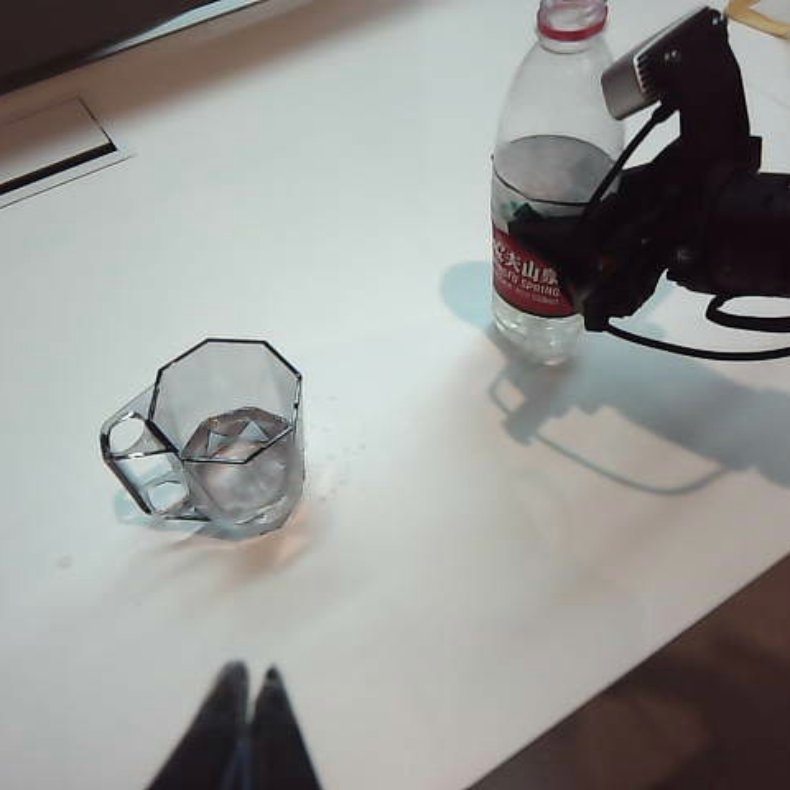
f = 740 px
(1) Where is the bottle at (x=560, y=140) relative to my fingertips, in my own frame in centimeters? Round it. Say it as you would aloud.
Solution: right by thirteen centimetres / up by one centimetre / forward by thirty-four centimetres
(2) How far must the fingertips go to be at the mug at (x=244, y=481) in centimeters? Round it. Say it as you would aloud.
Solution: thirty centimetres
